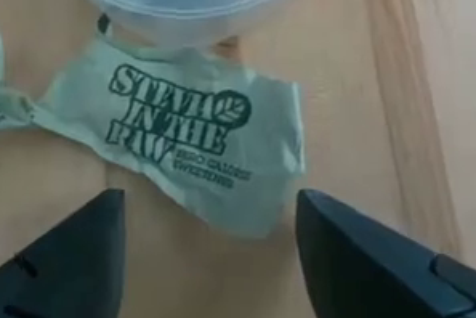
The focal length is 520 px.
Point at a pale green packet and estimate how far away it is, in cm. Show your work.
Pixel: (178, 114)
Opposite edges: (70, 62), (297, 176)
Size in pixels = √((297 − 70)² + (176 − 62)²) = 254 px
Actual size ≈ 5.5 cm
Distance = focal length × actual size ÷ size in pixels = 520 × 5.5 ÷ 254 = 11.3 cm
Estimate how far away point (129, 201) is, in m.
0.111
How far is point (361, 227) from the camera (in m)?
0.087
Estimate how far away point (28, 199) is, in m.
0.109
